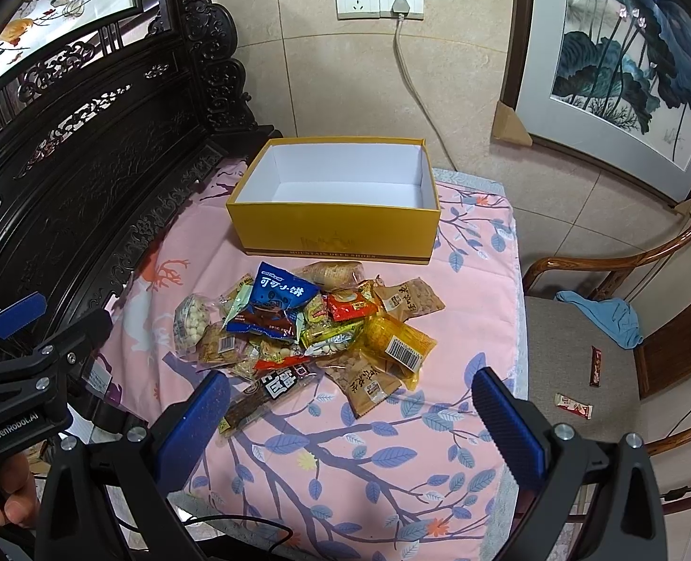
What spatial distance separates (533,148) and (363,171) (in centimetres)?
40.8

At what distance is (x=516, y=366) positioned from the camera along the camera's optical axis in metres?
0.354

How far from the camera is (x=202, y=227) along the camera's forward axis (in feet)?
1.879

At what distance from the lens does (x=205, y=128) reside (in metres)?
0.603

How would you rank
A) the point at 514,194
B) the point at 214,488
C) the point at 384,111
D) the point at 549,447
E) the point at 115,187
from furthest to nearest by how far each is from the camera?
the point at 514,194
the point at 384,111
the point at 115,187
the point at 214,488
the point at 549,447

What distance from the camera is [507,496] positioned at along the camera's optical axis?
0.251 metres

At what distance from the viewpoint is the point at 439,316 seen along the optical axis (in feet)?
1.370

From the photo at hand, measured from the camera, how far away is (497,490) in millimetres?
258

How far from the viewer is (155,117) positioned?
1.444 feet

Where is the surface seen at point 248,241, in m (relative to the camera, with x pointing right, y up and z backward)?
(-0.167, 0.068, -0.483)

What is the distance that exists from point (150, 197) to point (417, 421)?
0.632 meters

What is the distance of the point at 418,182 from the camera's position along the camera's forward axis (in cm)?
59.7

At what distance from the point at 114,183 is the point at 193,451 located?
1.808 ft

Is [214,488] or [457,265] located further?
[457,265]

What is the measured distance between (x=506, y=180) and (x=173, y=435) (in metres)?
0.776

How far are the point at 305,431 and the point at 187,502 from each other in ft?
0.678

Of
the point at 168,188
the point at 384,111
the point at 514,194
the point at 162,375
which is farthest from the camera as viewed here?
the point at 514,194

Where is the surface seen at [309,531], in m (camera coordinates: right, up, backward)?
(-0.045, -0.298, -0.249)

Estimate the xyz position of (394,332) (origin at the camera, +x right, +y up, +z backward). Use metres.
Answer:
(0.060, -0.064, -0.351)

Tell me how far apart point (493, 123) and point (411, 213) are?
0.370 m

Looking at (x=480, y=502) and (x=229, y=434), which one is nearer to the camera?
(x=480, y=502)

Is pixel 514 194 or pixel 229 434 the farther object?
pixel 514 194

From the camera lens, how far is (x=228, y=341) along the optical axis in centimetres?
36.0
